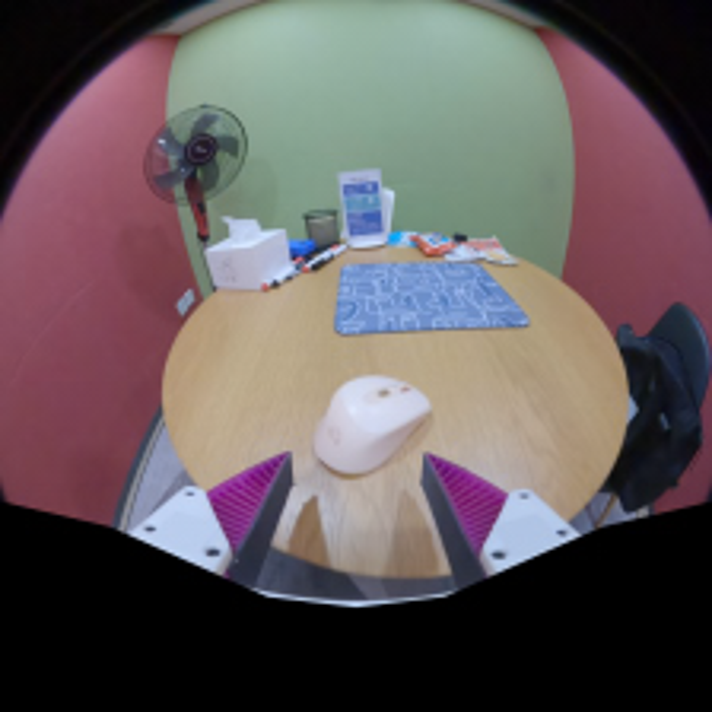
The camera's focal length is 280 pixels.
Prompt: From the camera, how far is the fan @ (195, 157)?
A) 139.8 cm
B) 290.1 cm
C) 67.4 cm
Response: C)

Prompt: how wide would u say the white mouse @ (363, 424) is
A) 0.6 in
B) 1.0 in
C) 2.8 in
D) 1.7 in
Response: C)

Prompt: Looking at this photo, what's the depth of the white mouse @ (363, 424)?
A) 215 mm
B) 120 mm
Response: A)

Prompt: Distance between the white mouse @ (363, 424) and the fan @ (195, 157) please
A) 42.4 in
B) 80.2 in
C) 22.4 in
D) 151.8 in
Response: A)

